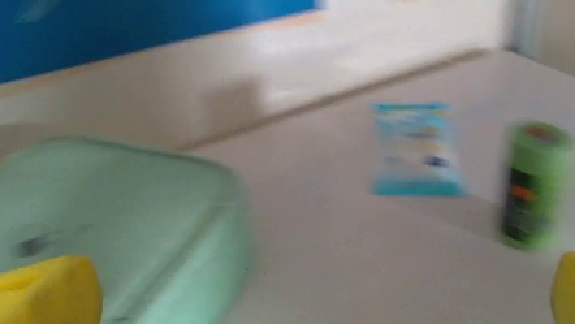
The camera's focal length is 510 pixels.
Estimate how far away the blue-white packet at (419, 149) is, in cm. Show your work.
Actual span ≈ 8.3 cm
Edges: (381, 149), (454, 149)
Apparent span = 454 - 381 = 73 px
Distance = focal length * actual span / apparent span = 510 * 8.3 / 73 = 58.0 cm
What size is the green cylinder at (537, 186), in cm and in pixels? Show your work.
Actual span ≈ 11.1 cm
Edges: (531, 247), (545, 123)
Apparent span = sqrt((545 - 531)^2 + (247 - 123)^2) = 125 px
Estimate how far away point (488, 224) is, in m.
0.49
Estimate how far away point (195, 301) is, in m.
0.37
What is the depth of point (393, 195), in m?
0.53
